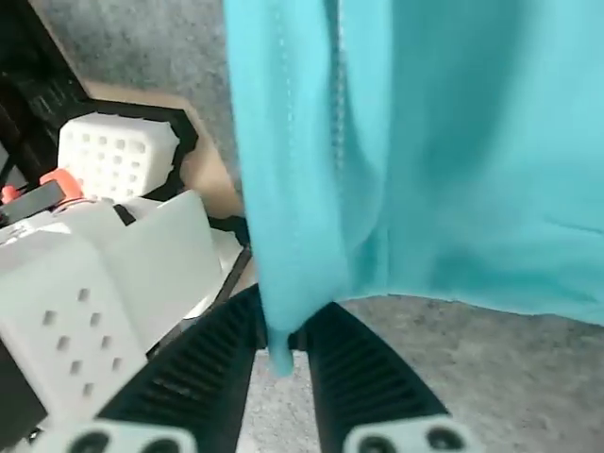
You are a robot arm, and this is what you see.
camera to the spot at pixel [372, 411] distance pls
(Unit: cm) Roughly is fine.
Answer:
8
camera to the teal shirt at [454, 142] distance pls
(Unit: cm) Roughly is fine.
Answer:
14
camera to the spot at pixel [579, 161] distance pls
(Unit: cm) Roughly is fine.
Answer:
13
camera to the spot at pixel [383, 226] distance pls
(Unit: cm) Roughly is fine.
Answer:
15
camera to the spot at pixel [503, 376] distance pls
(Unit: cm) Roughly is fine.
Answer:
17
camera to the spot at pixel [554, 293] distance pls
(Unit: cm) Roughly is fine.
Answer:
15
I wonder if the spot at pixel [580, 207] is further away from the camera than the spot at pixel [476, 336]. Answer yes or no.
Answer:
no
